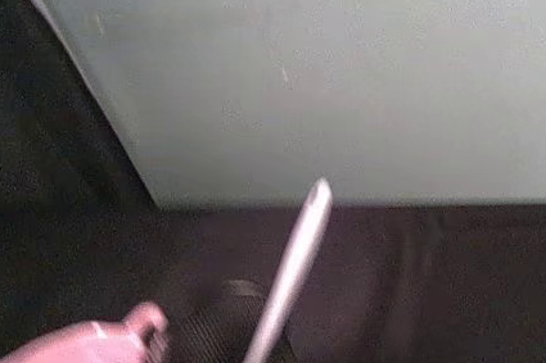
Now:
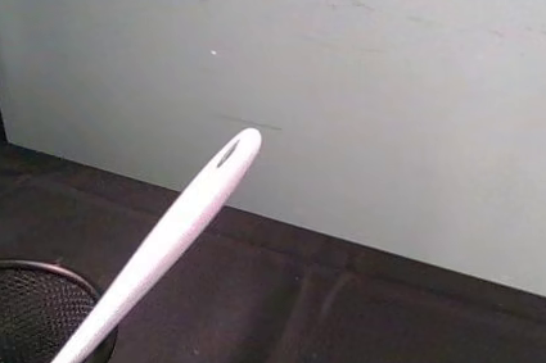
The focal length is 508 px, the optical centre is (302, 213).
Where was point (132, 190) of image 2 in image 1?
[263, 213]
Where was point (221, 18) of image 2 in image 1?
[282, 43]
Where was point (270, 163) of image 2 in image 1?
[361, 146]
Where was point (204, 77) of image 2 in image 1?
[284, 94]
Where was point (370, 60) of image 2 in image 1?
[417, 33]
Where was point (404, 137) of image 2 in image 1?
[469, 87]
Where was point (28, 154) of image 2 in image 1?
[183, 209]
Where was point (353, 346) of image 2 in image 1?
[456, 284]
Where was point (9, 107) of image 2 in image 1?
[144, 168]
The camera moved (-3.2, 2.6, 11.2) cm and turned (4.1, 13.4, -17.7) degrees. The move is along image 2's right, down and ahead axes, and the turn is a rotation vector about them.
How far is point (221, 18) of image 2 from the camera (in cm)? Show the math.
In image 1: (282, 43)
Lens distortion: small
Corrected for the turn = (282, 43) rotated by (-4.1, -13.4, 17.7) degrees = (212, 62)
Shift in y = 62 - 18 = 44 px
Pixels from centre = 62 - 213 = -151 px
Depth = (focal length * move down - pixels from centre * move ahead) / shift = (508 * 2.6 - (-151) * 11.2) / 44 = (1320.8 - (-1691.2)) / 44 = 3012 / 44 = 68.5 cm
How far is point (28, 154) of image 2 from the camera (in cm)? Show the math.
In image 1: (183, 209)
Lens distortion: small
Corrected for the turn = (183, 209) rotated by (-4.1, -13.4, 17.7) degrees = (52, 188)
Shift in y = 188 - 154 = 34 px
Pixels from centre = 188 - 213 = -25 px
Depth = (focal length * move down - pixels from centre * move ahead) / shift = (508 * 2.6 - (-25) * 11.2) / 34 = (1320.8 - (-280)) / 34 = 1600.8 / 34 = 47.1 cm
